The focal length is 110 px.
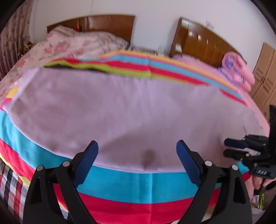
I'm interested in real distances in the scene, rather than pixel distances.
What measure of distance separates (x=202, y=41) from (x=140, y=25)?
933 mm

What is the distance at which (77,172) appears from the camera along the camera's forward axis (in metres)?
0.064

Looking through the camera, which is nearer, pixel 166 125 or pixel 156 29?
pixel 166 125

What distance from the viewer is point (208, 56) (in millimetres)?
1213

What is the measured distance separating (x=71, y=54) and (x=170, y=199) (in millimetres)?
1003

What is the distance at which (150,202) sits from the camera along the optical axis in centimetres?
10.9

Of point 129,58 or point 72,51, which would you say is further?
point 72,51

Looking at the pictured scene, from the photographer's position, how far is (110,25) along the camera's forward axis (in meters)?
1.073

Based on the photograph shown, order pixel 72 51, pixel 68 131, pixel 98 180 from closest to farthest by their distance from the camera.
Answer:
pixel 98 180 < pixel 68 131 < pixel 72 51

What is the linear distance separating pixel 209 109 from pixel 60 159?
0.320 metres

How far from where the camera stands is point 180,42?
3.881 feet

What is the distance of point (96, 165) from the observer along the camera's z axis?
122 mm

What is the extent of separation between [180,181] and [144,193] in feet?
0.187

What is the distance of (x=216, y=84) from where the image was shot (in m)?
0.411

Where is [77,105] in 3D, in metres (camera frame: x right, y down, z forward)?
(-0.103, -0.014, 0.165)

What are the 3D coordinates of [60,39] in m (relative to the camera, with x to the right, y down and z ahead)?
(-0.998, -0.969, 0.843)

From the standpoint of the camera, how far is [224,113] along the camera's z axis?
0.231 metres
